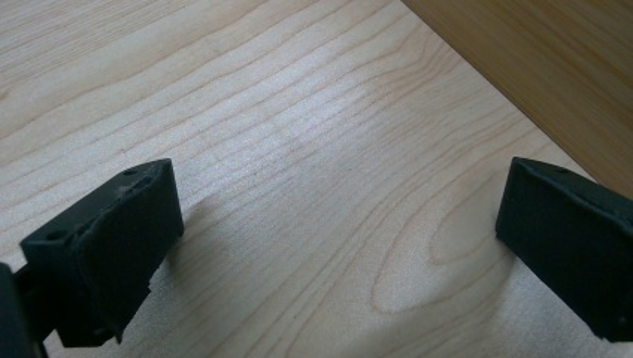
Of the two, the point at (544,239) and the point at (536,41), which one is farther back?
The point at (536,41).
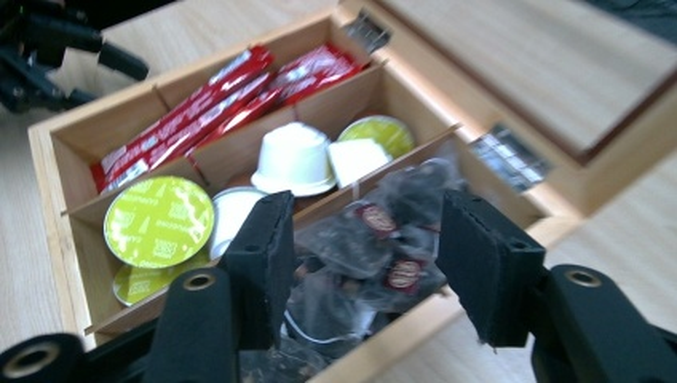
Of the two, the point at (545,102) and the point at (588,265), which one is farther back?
The point at (545,102).
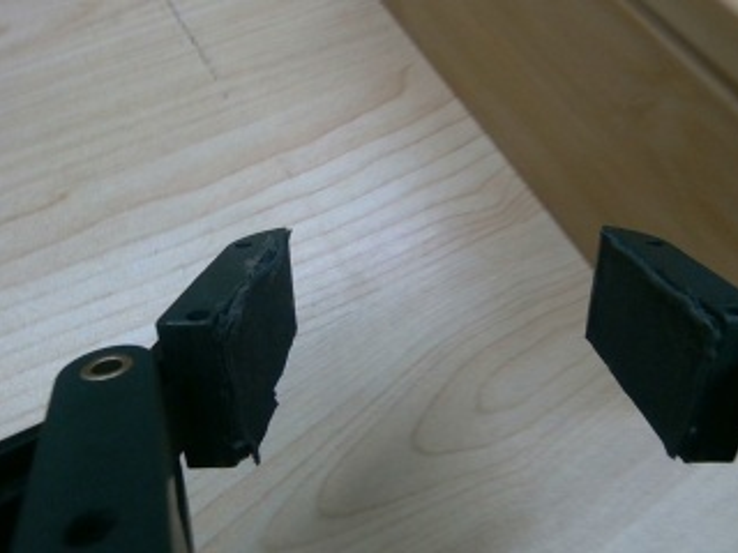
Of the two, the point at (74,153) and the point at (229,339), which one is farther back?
The point at (74,153).
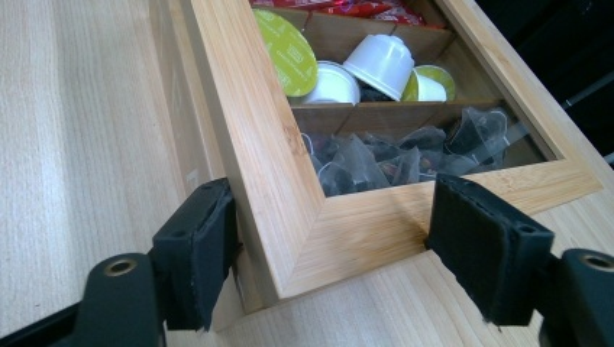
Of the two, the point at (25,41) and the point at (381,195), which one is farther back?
The point at (25,41).
